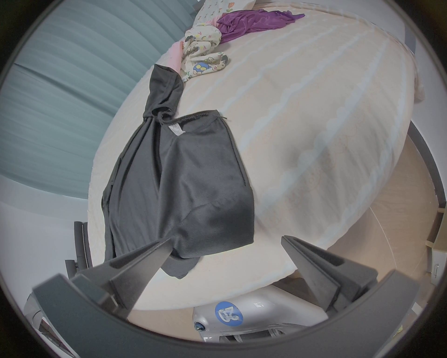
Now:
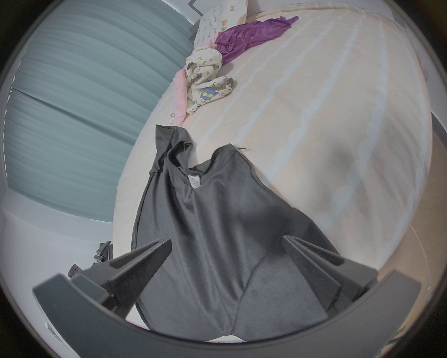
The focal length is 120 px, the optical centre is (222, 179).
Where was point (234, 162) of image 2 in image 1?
[215, 126]
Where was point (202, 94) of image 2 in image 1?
[196, 66]
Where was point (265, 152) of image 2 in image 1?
[246, 120]
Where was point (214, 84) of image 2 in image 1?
[208, 58]
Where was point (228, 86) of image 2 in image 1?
[221, 62]
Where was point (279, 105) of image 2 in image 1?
[265, 84]
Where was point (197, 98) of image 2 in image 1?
[190, 70]
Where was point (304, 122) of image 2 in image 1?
[283, 99]
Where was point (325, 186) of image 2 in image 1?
[294, 150]
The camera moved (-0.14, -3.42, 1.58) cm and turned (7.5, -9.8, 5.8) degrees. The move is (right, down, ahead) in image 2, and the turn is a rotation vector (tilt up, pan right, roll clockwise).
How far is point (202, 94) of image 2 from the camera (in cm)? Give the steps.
Same point in image 1: (196, 66)
Lens distortion: too large to triangulate
Depth ≈ 26.1 cm
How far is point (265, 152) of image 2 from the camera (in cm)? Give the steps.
Same point in image 1: (246, 120)
Lens distortion: too large to triangulate
Depth ≈ 14.8 cm
